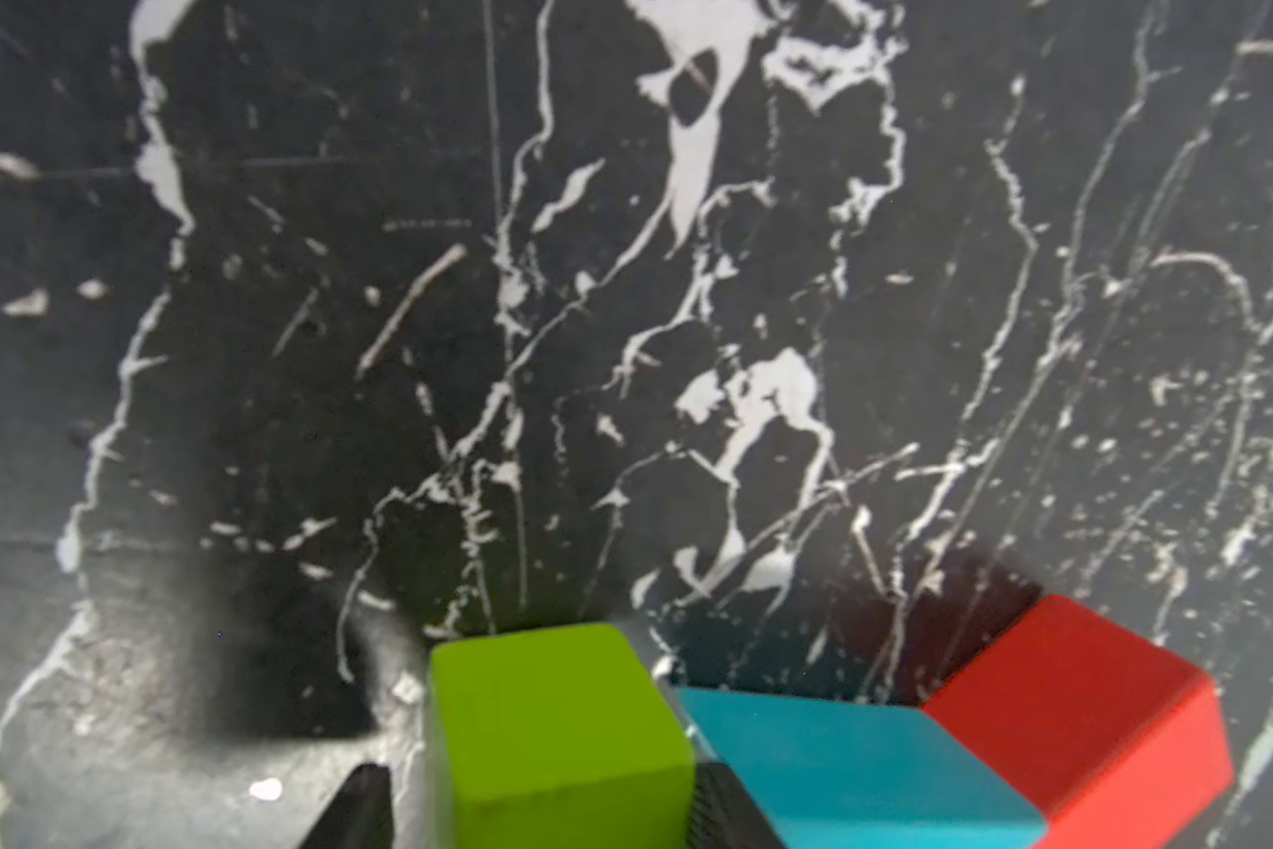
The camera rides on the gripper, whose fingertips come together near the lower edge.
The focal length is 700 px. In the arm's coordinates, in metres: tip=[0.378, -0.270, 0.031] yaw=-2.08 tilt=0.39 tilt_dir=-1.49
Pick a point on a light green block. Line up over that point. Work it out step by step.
Light green block: at (557, 824)
Going straight down, the gripper lands at: (544, 804)
Gap right in the picture ≈ -0.004 m
Gap up in the picture ≈ 0.011 m (measured in the arm's xy plane; from this camera angle, the point appears below the landing spot)
Picture right, in the arm's axes = (cos(yaw), sin(yaw)) = (cos(-2.08), sin(-2.08)) = (-0.487, -0.873)
Picture up, in the arm's axes = (-sin(yaw), cos(yaw)) = (0.873, -0.487)
Move = gap right × picture right + gap up × picture up = -0.004 × (-0.487, -0.873) + 0.011 × (0.873, -0.487) = (0.012, -0.002) m
Target = tip + move = (0.378, -0.270) + (0.012, -0.002) = (0.390, -0.272) m
Length of the move = √(0.012² + (-0.002)²) = 0.012 m
Lined up before the move (within 0.02 m)? 0.012 < 0.02, so yes
